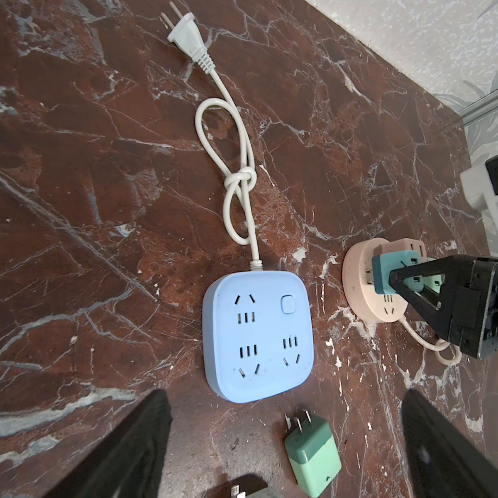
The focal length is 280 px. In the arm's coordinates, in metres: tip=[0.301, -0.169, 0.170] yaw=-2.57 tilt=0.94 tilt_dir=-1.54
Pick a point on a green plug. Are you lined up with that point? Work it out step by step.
Green plug: at (311, 450)
Spot straight below the gripper: (167, 372)
Error right in the image ≈ 0.123 m
Error up in the image ≈ -0.065 m
Image right, in the arm's axes = (cos(yaw), sin(yaw)) = (cos(-2.57), sin(-2.57)) = (-0.841, -0.541)
Image up, in the arm's axes = (-sin(yaw), cos(yaw)) = (0.541, -0.841)
Move = error right × image right + error up × image up = 0.123 × (-0.841, -0.541) + (-0.065) × (0.541, -0.841) = (-0.139, -0.012) m
Goal = tip + move = (0.301, -0.169) + (-0.139, -0.012) = (0.162, -0.181) m
Distance to move = √((-0.139)² + (-0.012)²) = 0.140 m
Lined up (within 0.02 m)? 0.140 ≥ 0.02, so no
